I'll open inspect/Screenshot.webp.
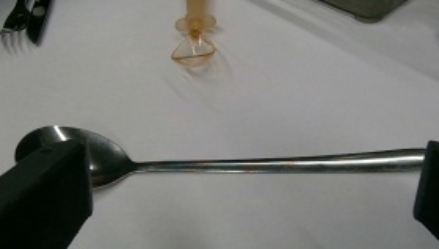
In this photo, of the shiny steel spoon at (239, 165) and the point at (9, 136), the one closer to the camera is the shiny steel spoon at (239, 165).
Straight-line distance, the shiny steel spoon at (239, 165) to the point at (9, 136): 13 centimeters.
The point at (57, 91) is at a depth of 21 centimeters.
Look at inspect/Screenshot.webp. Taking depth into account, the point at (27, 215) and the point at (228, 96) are 14 centimeters apart.
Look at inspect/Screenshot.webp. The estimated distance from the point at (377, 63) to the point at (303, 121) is 6 centimeters.
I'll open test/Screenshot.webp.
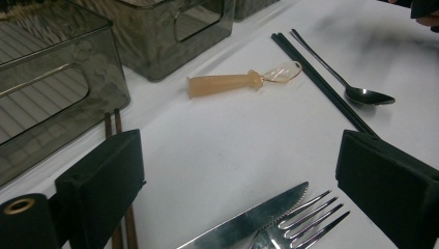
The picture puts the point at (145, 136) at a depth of 19 centimeters.
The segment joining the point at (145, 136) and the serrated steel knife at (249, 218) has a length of 11 centimeters.
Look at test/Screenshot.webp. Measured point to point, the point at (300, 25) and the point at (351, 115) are 20 centimeters apart.
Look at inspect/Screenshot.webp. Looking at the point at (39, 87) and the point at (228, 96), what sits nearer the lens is the point at (228, 96).
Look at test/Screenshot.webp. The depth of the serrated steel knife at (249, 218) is 15 centimeters.
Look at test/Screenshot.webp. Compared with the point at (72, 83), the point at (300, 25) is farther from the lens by 13 centimeters.
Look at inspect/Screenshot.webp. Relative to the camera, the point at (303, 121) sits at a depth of 17 centimeters.
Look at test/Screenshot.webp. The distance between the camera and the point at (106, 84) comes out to 18 centimeters.
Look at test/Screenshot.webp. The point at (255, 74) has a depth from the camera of 24 centimeters.
